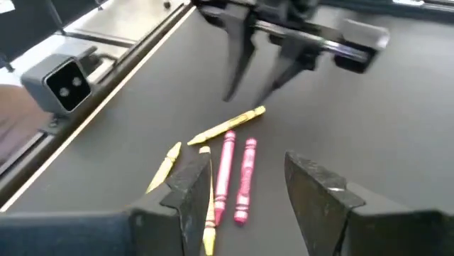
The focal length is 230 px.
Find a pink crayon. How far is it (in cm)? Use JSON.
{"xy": [243, 198], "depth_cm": 18.8}
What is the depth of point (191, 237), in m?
0.073
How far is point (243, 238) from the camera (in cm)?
17.4
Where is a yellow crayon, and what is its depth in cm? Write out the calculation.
Location: (238, 120)
Opposite edges: (187, 144), (265, 108)
Size in pixels = √((265 - 187)² + (144 - 108)²) = 86 px
Real size ≈ 9.5 cm
Depth = focal length × real size / size in pixels = 230 × 9.5 / 86 = 25.4 cm
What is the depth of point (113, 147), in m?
0.226
